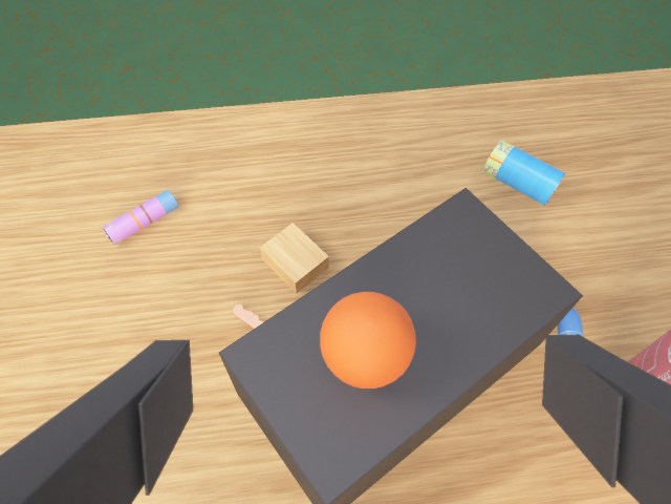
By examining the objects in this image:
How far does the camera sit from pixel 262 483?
12.19 inches

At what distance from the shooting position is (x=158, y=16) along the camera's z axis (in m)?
1.425

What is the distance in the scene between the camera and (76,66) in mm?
1330

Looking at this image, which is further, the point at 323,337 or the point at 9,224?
the point at 9,224

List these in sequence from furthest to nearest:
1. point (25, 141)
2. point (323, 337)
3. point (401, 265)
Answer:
1. point (25, 141)
2. point (401, 265)
3. point (323, 337)

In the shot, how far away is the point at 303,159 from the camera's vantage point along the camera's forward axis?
0.425m

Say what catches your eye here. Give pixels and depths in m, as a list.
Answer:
- plug (570, 323): 0.346 m
- block (295, 257): 0.364 m
- battery (141, 216): 0.381 m
- ball (367, 340): 0.233 m
- box (460, 341): 0.278 m

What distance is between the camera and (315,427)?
25.6 cm

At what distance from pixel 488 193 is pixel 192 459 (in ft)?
0.868

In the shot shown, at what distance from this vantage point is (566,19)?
1442 mm

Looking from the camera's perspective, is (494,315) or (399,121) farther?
(399,121)

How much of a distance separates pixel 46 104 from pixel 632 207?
1250 millimetres

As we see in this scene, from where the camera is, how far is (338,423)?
257 millimetres

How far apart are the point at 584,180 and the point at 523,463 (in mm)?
214

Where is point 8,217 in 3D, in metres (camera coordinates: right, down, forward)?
(-0.227, -0.024, 0.395)

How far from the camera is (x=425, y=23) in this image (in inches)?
56.13

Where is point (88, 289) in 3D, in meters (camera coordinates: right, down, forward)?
(-0.160, 0.024, 0.368)

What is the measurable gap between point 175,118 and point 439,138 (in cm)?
20.6
